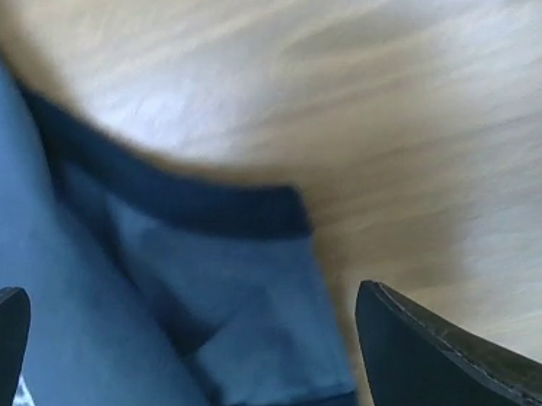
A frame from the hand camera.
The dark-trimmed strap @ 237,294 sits 7 in from the camera.
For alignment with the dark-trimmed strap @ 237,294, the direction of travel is right.
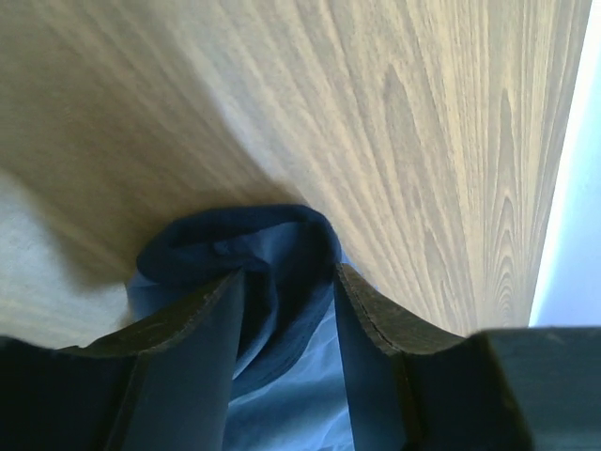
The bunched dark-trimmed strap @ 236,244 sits 5 in from the camera.
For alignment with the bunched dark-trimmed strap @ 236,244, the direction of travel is left.
